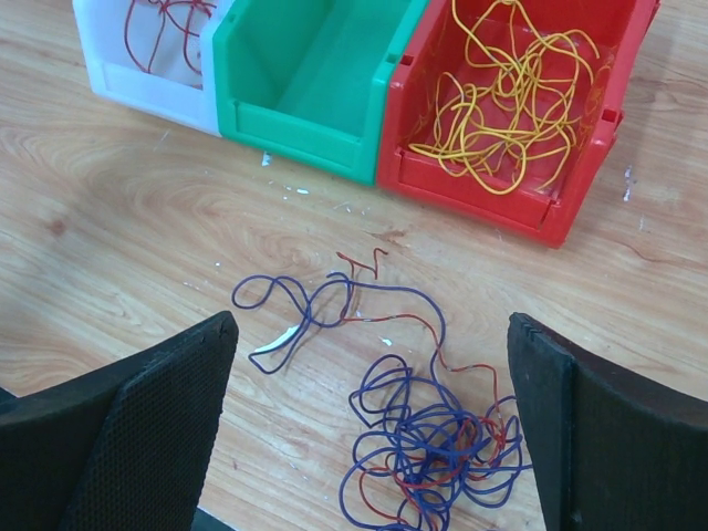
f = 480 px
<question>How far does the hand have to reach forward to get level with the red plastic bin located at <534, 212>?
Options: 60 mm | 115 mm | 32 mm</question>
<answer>115 mm</answer>
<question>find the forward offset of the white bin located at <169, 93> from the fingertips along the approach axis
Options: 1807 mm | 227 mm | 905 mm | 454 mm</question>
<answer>227 mm</answer>
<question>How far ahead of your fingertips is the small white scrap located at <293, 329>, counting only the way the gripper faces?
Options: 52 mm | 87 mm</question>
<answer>87 mm</answer>
